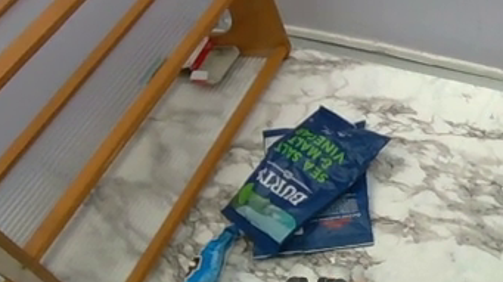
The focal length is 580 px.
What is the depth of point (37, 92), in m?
0.81
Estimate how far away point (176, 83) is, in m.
0.90
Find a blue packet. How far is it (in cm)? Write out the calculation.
Location: (313, 164)
Opposite edges: (245, 232), (353, 124)
Apparent size = √((353 - 245)² + (232 - 124)²) = 153 px
Real size ≈ 18.2 cm
Depth = focal length × real size / apparent size = 580 × 18.2 / 153 = 69.0 cm
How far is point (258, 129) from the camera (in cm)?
79.8
